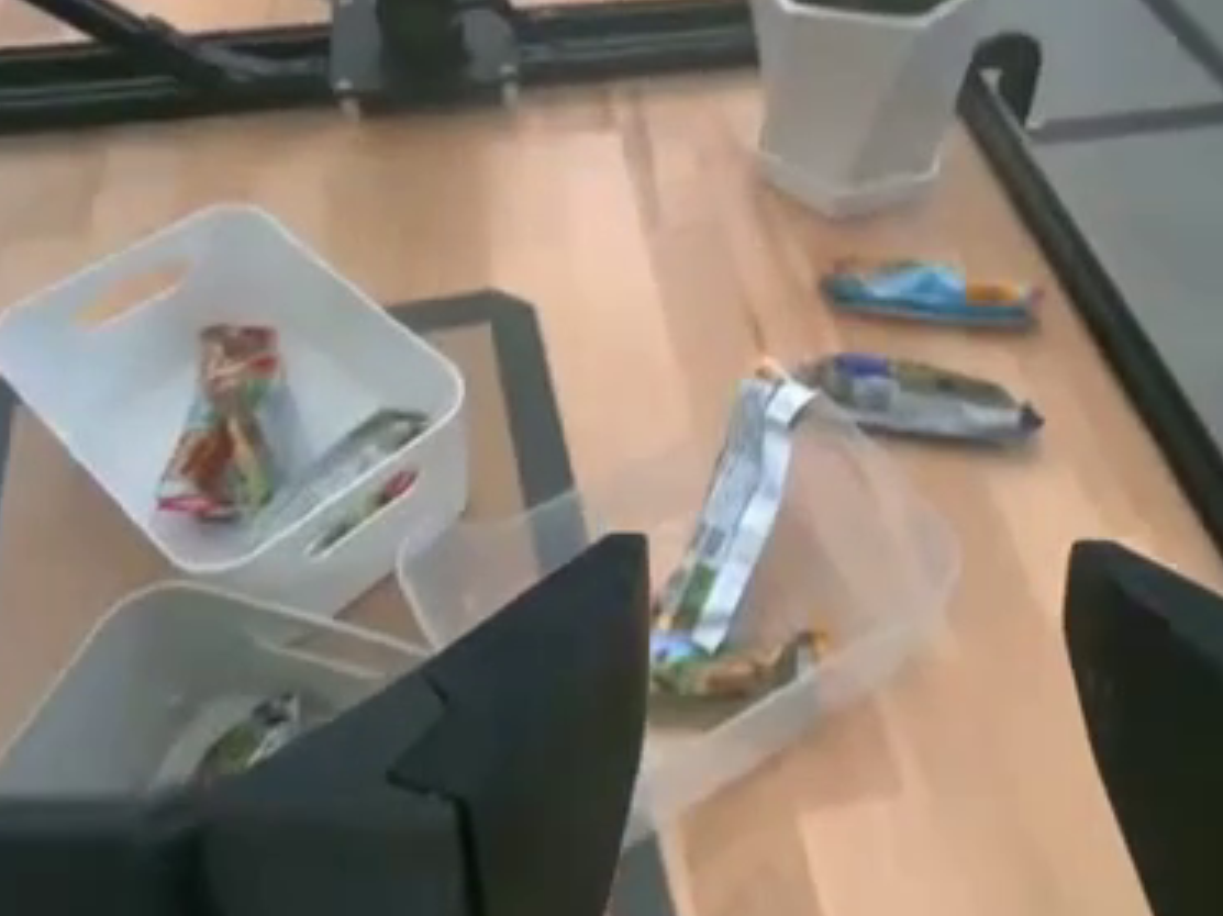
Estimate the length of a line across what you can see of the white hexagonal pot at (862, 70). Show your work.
Actual span ≈ 12.0 cm
Edge pixels: (763, 64), (967, 64)
Apparent span = 967 - 763 = 204 px
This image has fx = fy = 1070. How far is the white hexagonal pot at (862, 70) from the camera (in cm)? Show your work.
Distance from the camera = focal length * actual span / apparent span = 1070 * 12.0 / 204 = 62.9 cm
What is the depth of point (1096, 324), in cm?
62.6
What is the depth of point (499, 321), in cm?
61.1
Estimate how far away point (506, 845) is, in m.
0.064
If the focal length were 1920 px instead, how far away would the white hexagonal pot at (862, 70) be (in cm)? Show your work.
Distance from the camera = focal length * actual span / apparent span = 1920 * 12.0 / 204 = 112.9 cm
